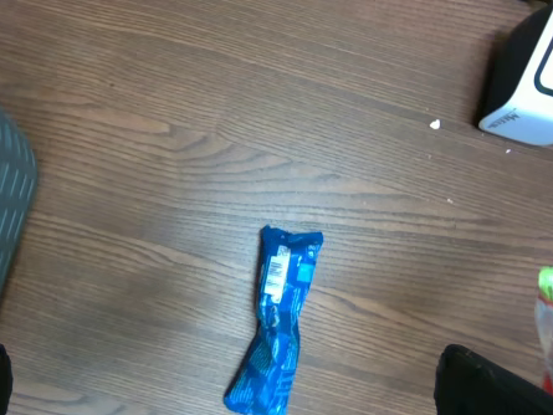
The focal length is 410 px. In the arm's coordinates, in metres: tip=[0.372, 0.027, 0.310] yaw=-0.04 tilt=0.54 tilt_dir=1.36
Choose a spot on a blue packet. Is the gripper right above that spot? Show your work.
Blue packet: at (259, 393)
Spot straight below the gripper: (184, 280)
Gap right in the picture: about 0.071 m
Gap up in the picture: about -0.105 m
Picture right, in the arm's axes = (cos(yaw), sin(yaw)) = (cos(-0.04), sin(-0.04)) = (0.999, -0.040)
Picture up, in the arm's axes = (-sin(yaw), cos(yaw)) = (0.040, 0.999)
Move = gap right * picture right + gap up * picture up = 0.071 * (0.999, -0.040) + (-0.105) * (0.040, 0.999) = (0.067, -0.108) m
Goal = tip + move = (0.372, 0.027) + (0.067, -0.108) = (0.439, -0.081) m
Length of the move = sqrt(0.067^2 + (-0.108)^2) = 0.127 m
Lined up (within 0.02 m)? 0.127 >= 0.02, so no
